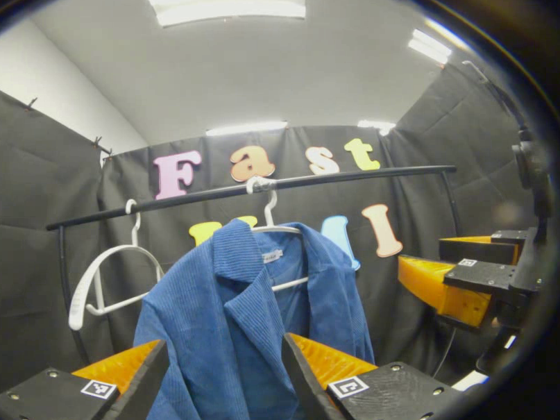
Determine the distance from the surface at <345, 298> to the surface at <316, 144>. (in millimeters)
1162 millimeters.
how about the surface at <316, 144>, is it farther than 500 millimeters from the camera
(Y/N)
Y.
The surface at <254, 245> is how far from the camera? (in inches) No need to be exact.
11 inches.
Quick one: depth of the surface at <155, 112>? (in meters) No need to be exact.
2.32 meters.
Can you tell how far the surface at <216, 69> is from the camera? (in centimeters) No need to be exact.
191 centimeters.
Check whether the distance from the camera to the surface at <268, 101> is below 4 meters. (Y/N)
Y.
